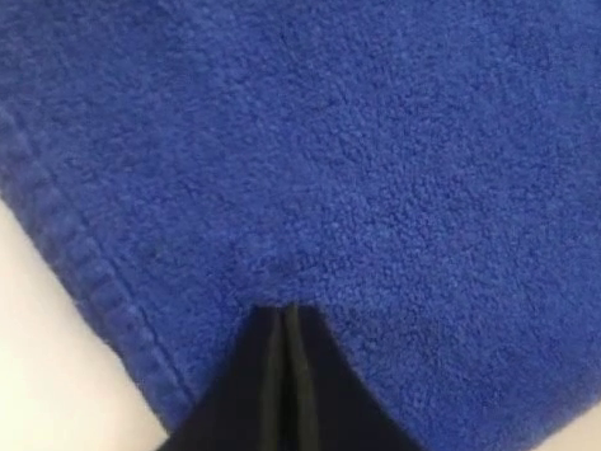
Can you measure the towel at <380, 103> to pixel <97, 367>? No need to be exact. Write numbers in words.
seven centimetres
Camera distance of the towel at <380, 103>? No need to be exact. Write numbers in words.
thirteen centimetres
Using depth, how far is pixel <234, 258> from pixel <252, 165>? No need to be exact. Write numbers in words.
two centimetres
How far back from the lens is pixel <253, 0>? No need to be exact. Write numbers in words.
twelve centimetres
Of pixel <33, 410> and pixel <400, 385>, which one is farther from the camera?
pixel <400, 385>
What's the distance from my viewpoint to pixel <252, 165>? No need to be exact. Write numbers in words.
twelve centimetres
